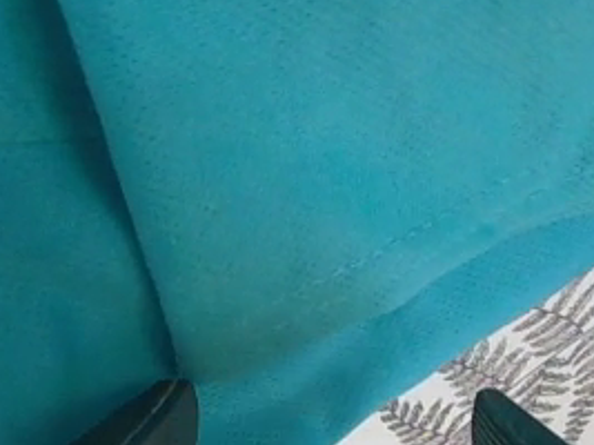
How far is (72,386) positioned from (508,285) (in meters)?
0.093

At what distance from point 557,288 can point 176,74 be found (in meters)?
0.112

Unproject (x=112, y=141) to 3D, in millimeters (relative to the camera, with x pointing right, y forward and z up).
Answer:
(-25, 121, 11)

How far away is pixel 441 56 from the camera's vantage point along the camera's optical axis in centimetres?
13.3

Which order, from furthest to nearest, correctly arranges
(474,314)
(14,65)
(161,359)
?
(474,314) → (161,359) → (14,65)

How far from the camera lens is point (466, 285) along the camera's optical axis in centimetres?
17.7

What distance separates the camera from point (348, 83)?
12.8 cm

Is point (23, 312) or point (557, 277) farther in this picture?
point (557, 277)

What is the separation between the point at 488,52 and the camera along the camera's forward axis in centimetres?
13.6

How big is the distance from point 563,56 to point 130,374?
88 millimetres

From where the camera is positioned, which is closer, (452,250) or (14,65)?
(14,65)

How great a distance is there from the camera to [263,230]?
132 mm

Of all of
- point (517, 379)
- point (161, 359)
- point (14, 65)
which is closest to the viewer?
point (14, 65)

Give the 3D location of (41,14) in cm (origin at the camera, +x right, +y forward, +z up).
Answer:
(-3.4, 11.9, 2.7)

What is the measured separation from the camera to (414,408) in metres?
0.211

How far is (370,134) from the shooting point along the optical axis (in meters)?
0.133

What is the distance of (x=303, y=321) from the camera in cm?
14.4

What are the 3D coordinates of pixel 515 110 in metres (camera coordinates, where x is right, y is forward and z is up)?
(0.036, 0.143, 0.018)

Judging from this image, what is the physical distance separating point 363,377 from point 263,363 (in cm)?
2.8

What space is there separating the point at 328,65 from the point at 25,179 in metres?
0.046

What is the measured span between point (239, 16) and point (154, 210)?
29mm

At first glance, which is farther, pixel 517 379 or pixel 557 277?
pixel 517 379

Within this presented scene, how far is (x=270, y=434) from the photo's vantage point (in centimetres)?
16.4
